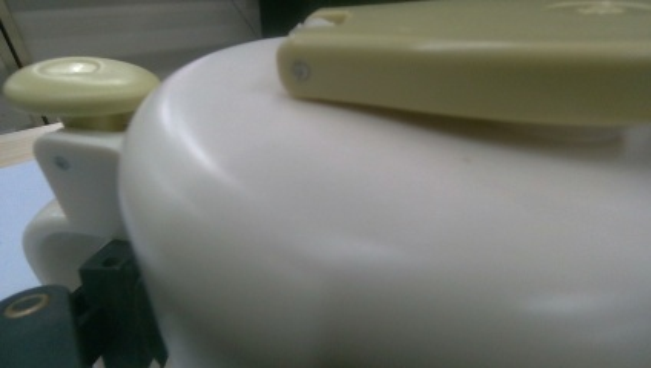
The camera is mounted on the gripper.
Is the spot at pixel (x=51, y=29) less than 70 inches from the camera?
Yes.
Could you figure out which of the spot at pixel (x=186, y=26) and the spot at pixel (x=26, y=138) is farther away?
spot at pixel (x=186, y=26)
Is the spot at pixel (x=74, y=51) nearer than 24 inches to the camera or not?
No.
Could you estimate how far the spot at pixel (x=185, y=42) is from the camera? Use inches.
48.7
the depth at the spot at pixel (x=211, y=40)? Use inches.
50.7
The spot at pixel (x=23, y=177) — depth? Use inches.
8.1
